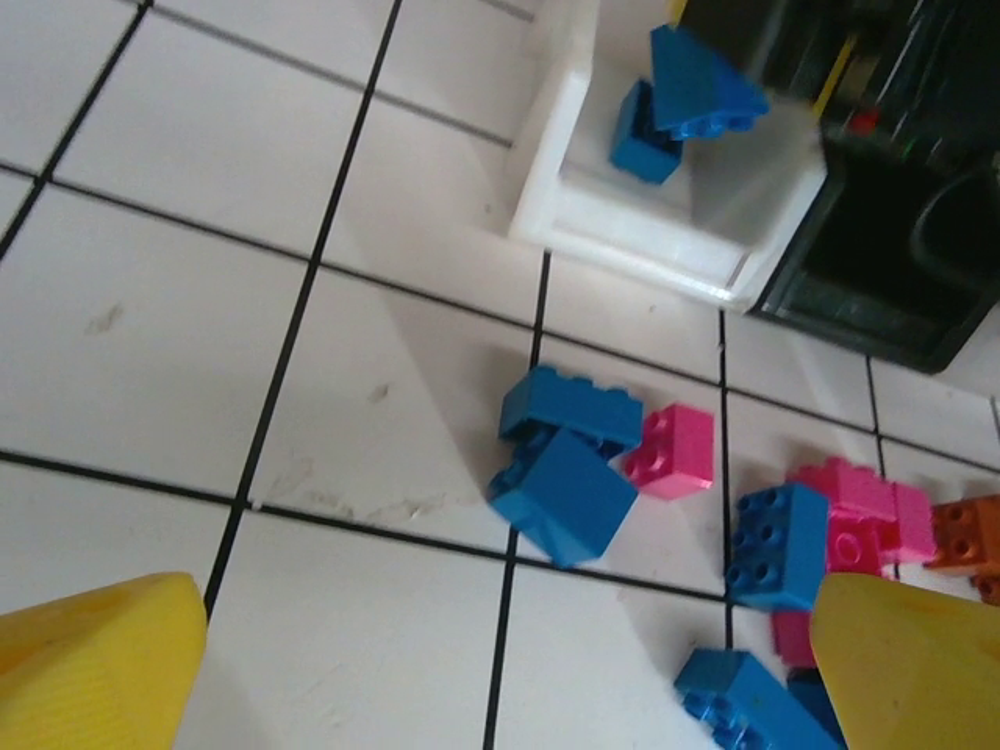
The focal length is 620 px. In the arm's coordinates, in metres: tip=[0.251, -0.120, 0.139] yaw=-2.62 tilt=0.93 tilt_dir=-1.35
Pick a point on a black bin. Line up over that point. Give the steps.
Black bin: pixel (852, 313)
Where the gripper would land: (355, 625)
Gap right in the picture ~ 0.215 m
Gap up in the picture ~ 0.141 m
Picture right, in the arm's axes = (cos(yaw), sin(yaw)) = (cos(-2.62), sin(-2.62)) = (-0.867, -0.498)
Picture up, in the arm's axes = (-sin(yaw), cos(yaw)) = (0.498, -0.867)
Move = gap right * picture right + gap up * picture up = 0.215 * (-0.867, -0.498) + 0.141 * (0.498, -0.867) = (-0.116, -0.229) m
Target = tip + move = (0.251, -0.120) + (-0.116, -0.229) = (0.135, -0.349) m
Distance to move = sqrt((-0.116)**2 + (-0.229)**2) = 0.257 m
Lined up before moving (within 0.02 m)? 0.257 >= 0.02, so no
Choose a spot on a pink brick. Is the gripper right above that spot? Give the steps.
Pink brick: pixel (675, 450)
Where the gripper would land: (355, 625)
Gap right in the picture ~ 0.112 m
Gap up in the picture ~ 0.065 m
Picture right, in the arm's axes = (cos(yaw), sin(yaw)) = (cos(-2.62), sin(-2.62)) = (-0.867, -0.498)
Picture up, in the arm's axes = (-sin(yaw), cos(yaw)) = (0.498, -0.867)
Move = gap right * picture right + gap up * picture up = 0.112 * (-0.867, -0.498) + 0.065 * (0.498, -0.867) = (-0.065, -0.112) m
Target = tip + move = (0.251, -0.120) + (-0.065, -0.112) = (0.186, -0.232) m
Distance to move = sqrt((-0.065)**2 + (-0.112)**2) = 0.129 m
Lined up (within 0.02 m)? 0.129 >= 0.02, so no
